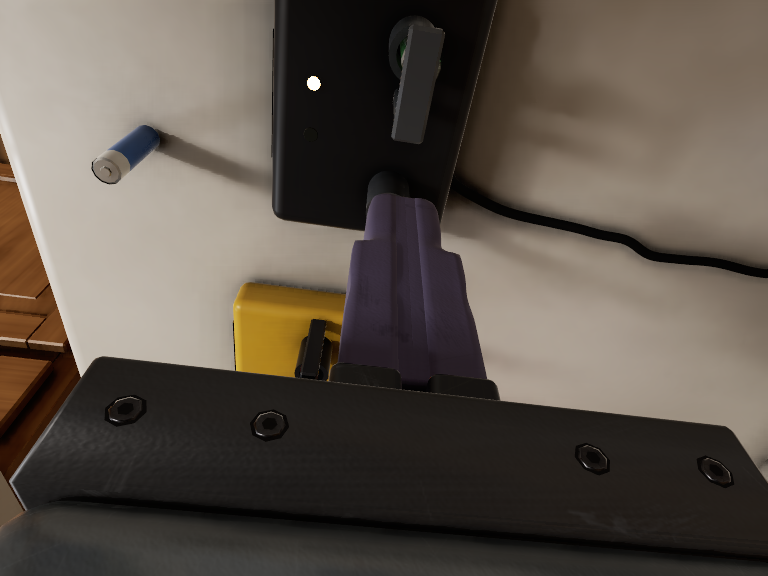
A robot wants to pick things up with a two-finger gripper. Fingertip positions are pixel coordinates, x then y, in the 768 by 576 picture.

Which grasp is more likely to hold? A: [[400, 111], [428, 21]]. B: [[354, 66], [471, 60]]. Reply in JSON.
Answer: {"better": "B", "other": "too_narrow"}

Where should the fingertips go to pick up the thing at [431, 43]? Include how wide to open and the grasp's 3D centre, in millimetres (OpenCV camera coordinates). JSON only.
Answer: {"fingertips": [[369, 61], [456, 75]], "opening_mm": 35, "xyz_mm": [12, -88, 190]}

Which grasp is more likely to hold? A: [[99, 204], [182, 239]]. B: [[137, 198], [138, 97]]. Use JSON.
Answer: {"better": "B", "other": "misses"}

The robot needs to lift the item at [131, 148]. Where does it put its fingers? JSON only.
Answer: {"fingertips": [[103, 121], [158, 176]]}

